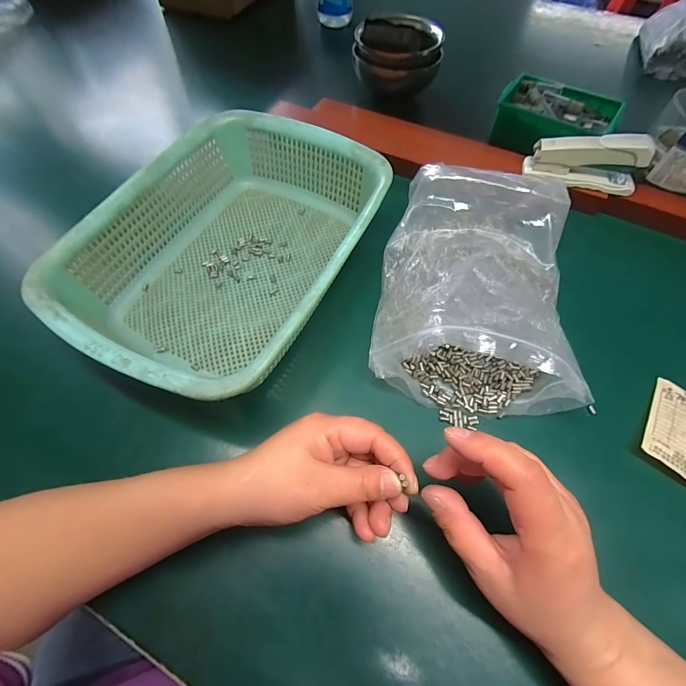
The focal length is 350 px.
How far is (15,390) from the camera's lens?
12.03 inches

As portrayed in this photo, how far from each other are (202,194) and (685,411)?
511mm

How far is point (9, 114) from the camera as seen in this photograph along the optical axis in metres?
1.07

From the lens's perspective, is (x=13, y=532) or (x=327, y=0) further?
(x=327, y=0)

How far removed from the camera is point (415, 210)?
1.191 feet

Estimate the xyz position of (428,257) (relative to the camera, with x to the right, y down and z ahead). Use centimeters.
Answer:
(8.8, -8.9, 35.7)

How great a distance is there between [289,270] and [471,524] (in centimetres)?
28.5

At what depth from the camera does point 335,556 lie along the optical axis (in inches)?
9.72

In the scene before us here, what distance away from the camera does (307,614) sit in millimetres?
230

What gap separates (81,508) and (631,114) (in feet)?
3.14

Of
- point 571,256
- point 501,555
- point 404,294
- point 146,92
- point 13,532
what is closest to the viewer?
point 501,555

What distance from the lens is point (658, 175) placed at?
1.333ft

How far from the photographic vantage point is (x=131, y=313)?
335 mm

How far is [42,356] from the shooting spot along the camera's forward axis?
303 millimetres

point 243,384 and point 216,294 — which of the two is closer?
point 243,384

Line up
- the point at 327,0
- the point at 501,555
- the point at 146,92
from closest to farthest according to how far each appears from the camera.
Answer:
the point at 501,555 < the point at 327,0 < the point at 146,92

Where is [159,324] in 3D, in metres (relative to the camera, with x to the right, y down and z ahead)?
(-0.174, -0.017, 0.327)

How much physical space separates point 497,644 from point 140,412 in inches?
12.32

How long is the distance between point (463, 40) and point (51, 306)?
0.86m

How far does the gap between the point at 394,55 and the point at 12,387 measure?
23.14 inches

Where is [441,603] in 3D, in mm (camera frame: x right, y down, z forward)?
(67, 177, 234)

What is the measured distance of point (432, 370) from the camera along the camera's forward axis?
314 mm

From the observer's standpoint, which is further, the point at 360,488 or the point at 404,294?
the point at 404,294
